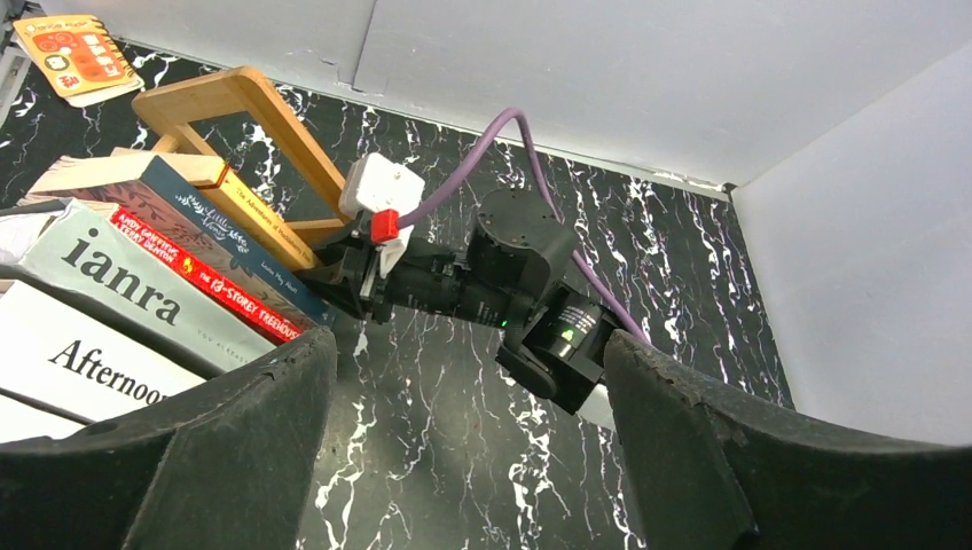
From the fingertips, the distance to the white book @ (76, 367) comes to 8 in.
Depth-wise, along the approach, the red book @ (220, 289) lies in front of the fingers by 5 in.
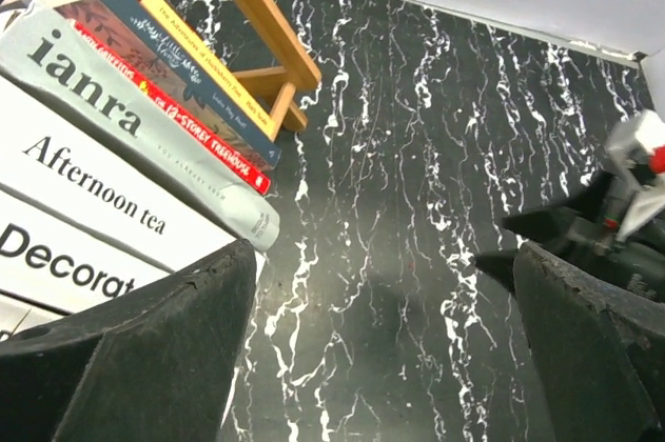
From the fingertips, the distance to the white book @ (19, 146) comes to 7 in.
